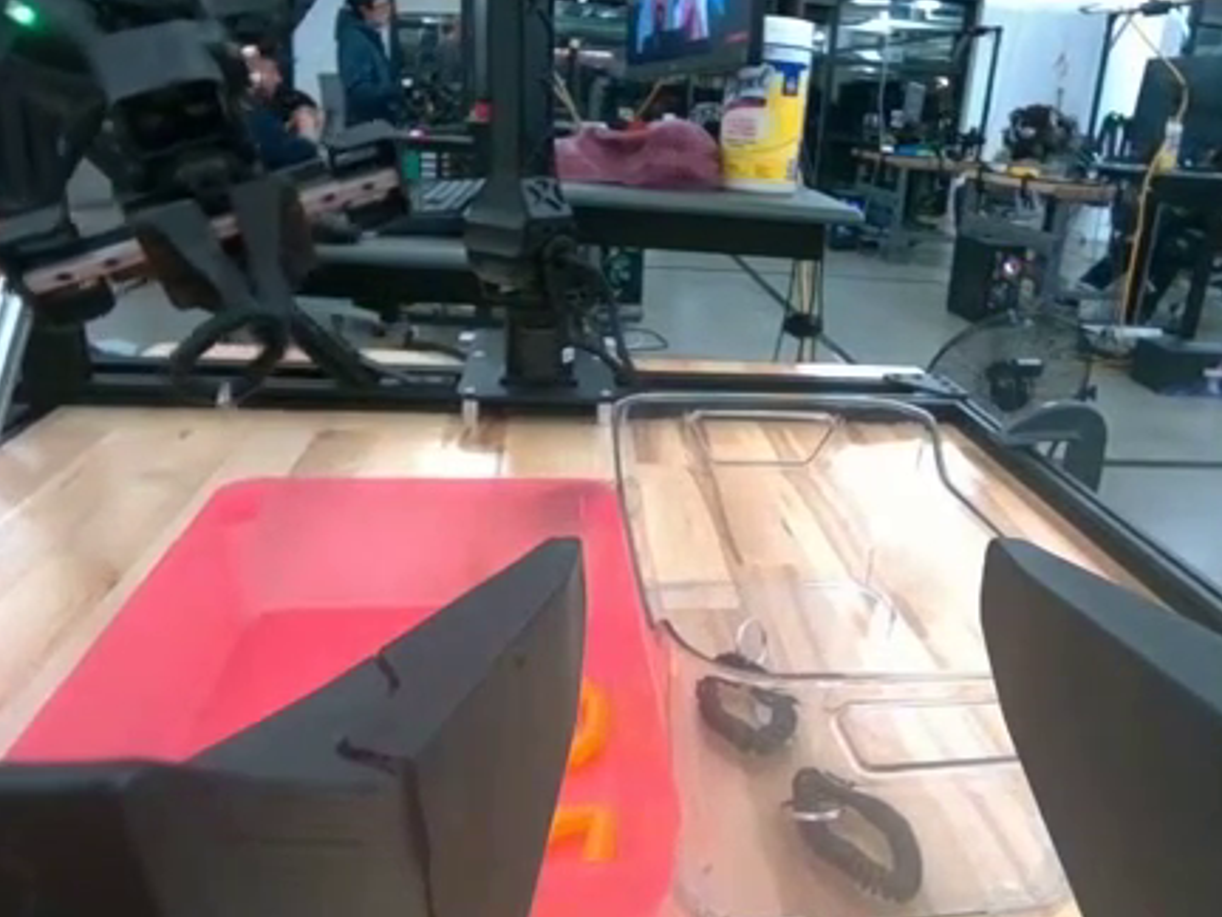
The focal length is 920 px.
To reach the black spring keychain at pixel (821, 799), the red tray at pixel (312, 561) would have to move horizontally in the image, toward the right.
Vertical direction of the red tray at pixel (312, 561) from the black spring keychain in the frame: up
